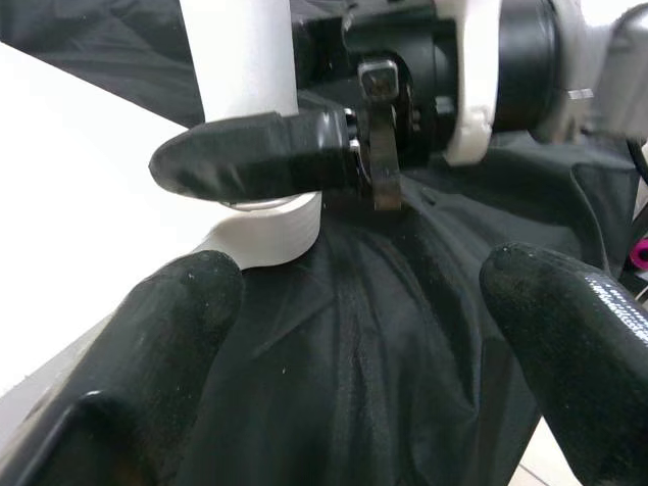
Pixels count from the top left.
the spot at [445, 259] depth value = 206 mm
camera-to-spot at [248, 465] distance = 146 mm
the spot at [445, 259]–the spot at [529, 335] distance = 129 mm
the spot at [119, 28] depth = 378 mm
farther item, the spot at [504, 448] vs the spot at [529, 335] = the spot at [504, 448]
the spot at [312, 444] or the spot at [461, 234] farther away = the spot at [461, 234]
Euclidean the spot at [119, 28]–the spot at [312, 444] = 398 mm
